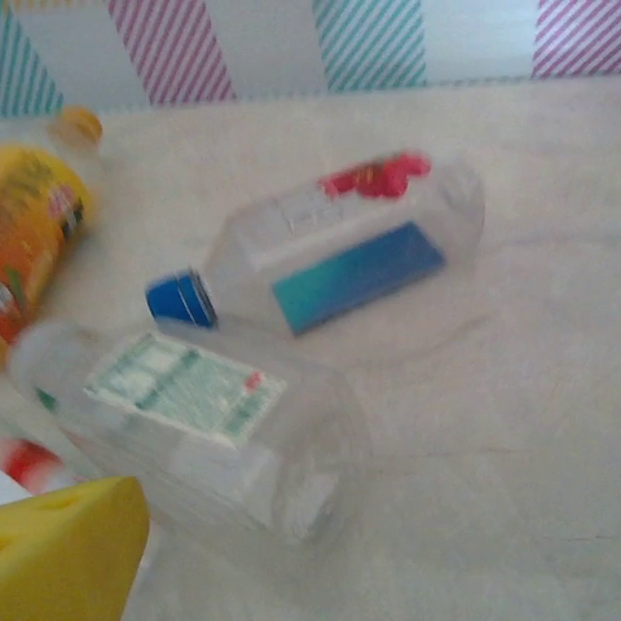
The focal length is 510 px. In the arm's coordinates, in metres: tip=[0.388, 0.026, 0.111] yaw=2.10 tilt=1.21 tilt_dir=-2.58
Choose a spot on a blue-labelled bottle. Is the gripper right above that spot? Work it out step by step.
Blue-labelled bottle: at (346, 252)
Where the gripper would land: below the picture
Gap right in the picture ~ -0.023 m
Gap up in the picture ~ 0.142 m
Picture right, in the arm's axes = (cos(yaw), sin(yaw)) = (cos(2.10), sin(2.10)) = (-0.505, 0.863)
Picture up, in the arm's axes = (-sin(yaw), cos(yaw)) = (-0.863, -0.505)
Move = gap right * picture right + gap up * picture up = -0.023 * (-0.505, 0.863) + 0.142 * (-0.863, -0.505) = (-0.111, -0.092) m
Goal = tip + move = (0.388, 0.026) + (-0.111, -0.092) = (0.277, -0.066) m
Length of the move = sqrt((-0.111)**2 + (-0.092)**2) = 0.144 m
Lined up (within 0.02 m)? 0.144 >= 0.02, so no
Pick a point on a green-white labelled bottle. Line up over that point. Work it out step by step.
Green-white labelled bottle: at (190, 427)
Where the gripper would land: below the picture
Gap right in the picture ~ -0.062 m
Gap up in the picture ~ 0.041 m
Picture right, in the arm's axes = (cos(yaw), sin(yaw)) = (cos(2.10), sin(2.10)) = (-0.505, 0.863)
Picture up, in the arm's axes = (-sin(yaw), cos(yaw)) = (-0.863, -0.505)
Move = gap right * picture right + gap up * picture up = -0.062 * (-0.505, 0.863) + 0.041 * (-0.863, -0.505) = (-0.004, -0.074) m
Goal = tip + move = (0.388, 0.026) + (-0.004, -0.074) = (0.384, -0.048) m
Length of the move = sqrt((-0.004)**2 + (-0.074)**2) = 0.074 m
Lined up before the move (within 0.02 m)? 0.074 >= 0.02, so no
